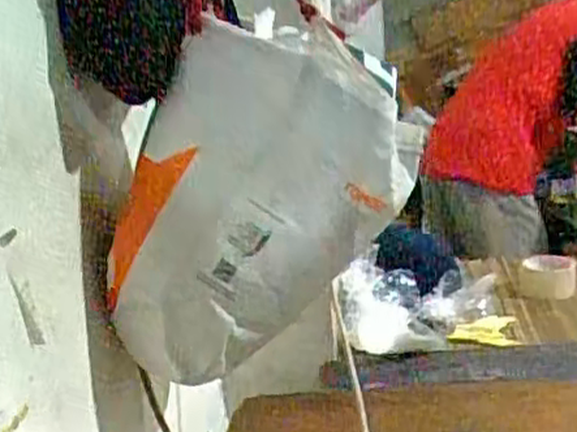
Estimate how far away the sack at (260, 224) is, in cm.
74.7
